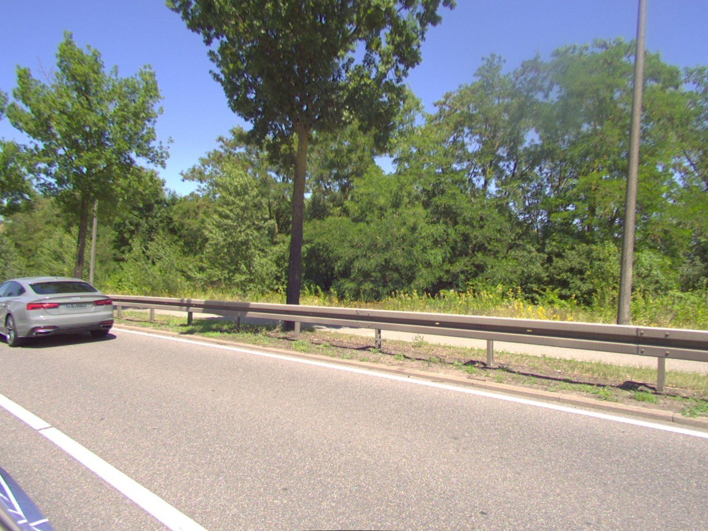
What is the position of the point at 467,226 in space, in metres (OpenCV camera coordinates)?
(5.95, -2.01, 23.19)

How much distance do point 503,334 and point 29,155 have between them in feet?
56.1

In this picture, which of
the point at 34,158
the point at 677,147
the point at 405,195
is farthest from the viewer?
the point at 405,195

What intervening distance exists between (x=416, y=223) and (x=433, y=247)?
1876 mm

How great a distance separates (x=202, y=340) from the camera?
9.30 m

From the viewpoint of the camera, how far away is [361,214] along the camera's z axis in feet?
69.6

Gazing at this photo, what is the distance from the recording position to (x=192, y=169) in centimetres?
2810

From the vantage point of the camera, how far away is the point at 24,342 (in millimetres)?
8318

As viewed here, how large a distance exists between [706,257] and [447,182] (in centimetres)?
1268

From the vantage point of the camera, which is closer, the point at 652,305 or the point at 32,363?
the point at 32,363

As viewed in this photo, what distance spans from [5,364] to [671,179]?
21469mm

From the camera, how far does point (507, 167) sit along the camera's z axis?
70.7 feet

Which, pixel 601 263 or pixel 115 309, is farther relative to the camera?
pixel 601 263

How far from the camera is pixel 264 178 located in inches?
1114

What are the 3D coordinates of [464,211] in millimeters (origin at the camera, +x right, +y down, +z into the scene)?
(4977, -2369, 19781)

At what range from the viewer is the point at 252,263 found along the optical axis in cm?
2565

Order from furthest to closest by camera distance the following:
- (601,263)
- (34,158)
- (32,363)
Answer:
(34,158)
(601,263)
(32,363)

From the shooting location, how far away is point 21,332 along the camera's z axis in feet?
27.6

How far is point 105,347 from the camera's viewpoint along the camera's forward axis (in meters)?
8.75

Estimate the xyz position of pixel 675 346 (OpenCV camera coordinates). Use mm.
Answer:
(3268, 797, 4491)

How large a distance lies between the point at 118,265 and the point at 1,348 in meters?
30.9

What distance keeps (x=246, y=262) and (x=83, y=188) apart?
27.5 feet

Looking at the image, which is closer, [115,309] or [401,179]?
[115,309]
